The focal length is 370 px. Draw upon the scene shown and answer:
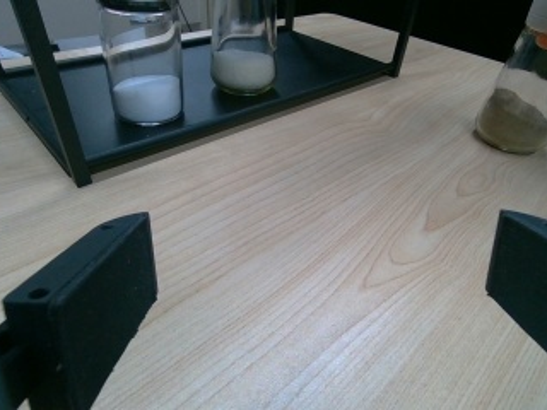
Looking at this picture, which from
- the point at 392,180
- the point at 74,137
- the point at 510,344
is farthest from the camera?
the point at 392,180

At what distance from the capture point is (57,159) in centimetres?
31.5

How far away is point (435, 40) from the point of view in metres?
0.84

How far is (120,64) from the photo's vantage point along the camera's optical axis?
32.3cm

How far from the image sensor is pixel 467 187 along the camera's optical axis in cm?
33.5

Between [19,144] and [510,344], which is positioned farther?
[19,144]

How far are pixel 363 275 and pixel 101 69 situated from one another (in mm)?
408

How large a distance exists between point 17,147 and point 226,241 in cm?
22.1

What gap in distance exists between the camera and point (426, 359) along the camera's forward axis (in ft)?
0.66

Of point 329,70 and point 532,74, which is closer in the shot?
point 532,74

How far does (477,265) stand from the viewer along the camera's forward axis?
10.13 inches

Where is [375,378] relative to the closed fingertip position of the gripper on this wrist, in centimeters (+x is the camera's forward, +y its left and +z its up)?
(7.7, -4.0, -8.2)

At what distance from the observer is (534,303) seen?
0.08m

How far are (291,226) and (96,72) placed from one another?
33.8 centimetres

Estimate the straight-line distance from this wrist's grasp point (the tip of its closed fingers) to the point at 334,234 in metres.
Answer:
0.16

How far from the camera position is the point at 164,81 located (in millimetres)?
339

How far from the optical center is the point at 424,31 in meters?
0.85

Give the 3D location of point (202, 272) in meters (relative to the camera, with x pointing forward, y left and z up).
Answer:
(0.237, 0.045, -0.043)

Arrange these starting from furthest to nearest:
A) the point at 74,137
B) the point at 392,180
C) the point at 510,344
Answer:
the point at 392,180 > the point at 74,137 > the point at 510,344

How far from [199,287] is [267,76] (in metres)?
0.28

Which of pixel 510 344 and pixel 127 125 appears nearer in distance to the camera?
pixel 510 344

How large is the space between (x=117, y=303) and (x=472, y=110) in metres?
0.52

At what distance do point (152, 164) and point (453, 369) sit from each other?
271 millimetres

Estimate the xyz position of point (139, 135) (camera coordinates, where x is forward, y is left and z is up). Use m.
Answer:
(0.341, 0.122, 0.063)

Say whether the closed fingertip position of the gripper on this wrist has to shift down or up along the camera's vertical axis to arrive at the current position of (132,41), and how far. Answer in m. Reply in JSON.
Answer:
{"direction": "up", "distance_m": 0.144}

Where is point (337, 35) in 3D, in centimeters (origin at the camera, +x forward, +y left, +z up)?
(70.9, -12.3, 32.7)

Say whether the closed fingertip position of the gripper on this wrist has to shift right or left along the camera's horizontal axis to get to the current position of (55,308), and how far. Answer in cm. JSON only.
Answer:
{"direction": "left", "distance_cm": 4.7}
